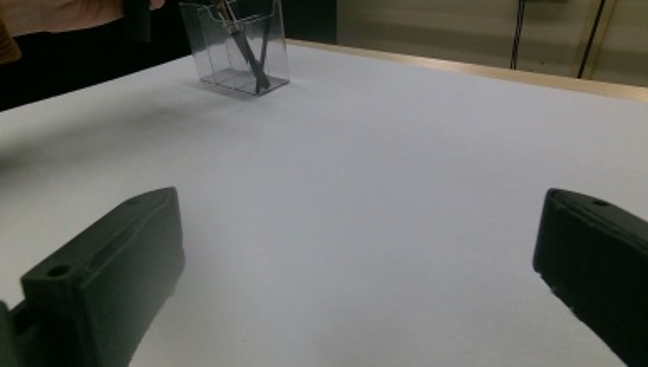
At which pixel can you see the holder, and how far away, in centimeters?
203,41, 44.7 centimeters

